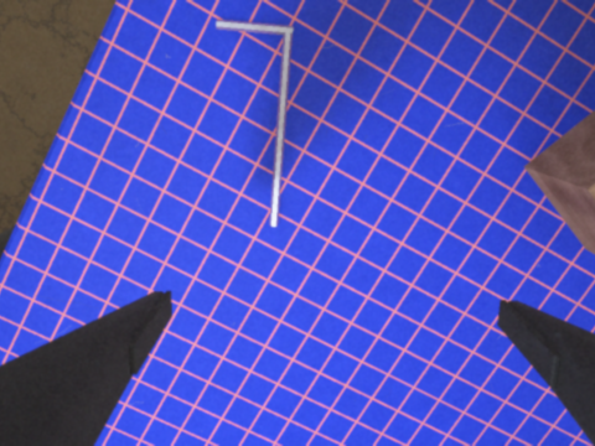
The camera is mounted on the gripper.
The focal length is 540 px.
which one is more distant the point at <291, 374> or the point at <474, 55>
point at <291, 374>
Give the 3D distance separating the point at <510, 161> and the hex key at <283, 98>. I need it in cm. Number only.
9.5
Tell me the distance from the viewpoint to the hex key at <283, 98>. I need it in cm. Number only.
20.5
